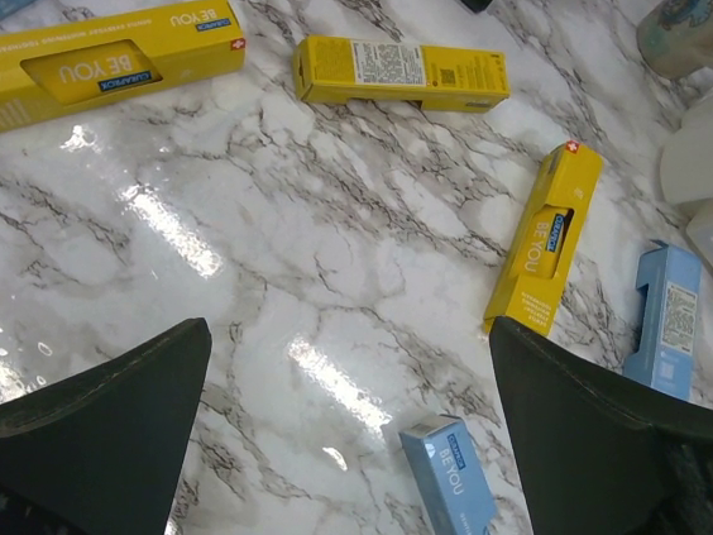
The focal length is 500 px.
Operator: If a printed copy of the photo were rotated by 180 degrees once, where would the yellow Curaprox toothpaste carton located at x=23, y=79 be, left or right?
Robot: right
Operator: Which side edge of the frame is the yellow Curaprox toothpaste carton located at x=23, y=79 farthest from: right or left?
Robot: right
